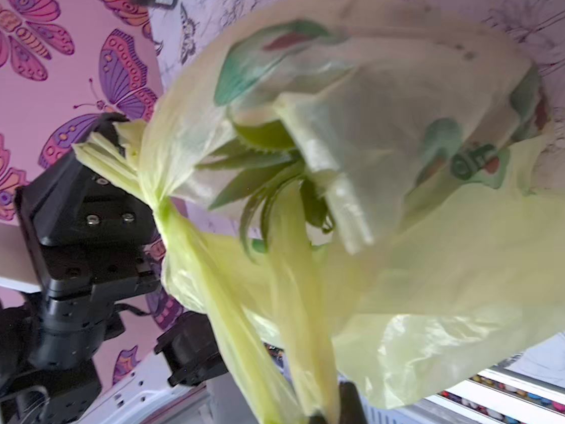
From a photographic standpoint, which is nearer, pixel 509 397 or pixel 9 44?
pixel 509 397

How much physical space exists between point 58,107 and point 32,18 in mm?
140

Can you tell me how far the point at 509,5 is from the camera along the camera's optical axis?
22.2 centimetres

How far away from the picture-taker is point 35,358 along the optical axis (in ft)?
0.949

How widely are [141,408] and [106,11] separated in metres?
0.681

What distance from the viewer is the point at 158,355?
485mm

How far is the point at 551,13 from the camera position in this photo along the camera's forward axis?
0.203 meters

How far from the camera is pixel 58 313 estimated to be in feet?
0.776

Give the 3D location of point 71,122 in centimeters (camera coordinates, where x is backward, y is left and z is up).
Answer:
(-70.7, 38.4, 15.6)

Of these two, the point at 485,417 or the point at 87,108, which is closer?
the point at 485,417

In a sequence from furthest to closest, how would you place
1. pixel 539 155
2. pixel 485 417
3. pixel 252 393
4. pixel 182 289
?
pixel 485 417 > pixel 539 155 > pixel 182 289 > pixel 252 393

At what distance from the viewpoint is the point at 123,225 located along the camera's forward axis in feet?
0.820

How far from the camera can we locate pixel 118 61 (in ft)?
2.460

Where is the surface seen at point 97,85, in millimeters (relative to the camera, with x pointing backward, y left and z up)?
(-728, 352, 229)

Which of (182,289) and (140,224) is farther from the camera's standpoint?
(140,224)

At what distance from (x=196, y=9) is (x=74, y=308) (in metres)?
0.473

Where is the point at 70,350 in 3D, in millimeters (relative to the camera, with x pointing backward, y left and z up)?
(-289, 157, -99)

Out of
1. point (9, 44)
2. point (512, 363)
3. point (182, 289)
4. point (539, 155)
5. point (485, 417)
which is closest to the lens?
point (182, 289)

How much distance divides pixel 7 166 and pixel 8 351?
501 millimetres

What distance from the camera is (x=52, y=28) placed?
0.685 m

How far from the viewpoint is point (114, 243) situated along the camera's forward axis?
0.253 meters

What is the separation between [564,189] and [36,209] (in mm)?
352

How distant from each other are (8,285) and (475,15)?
0.356 meters
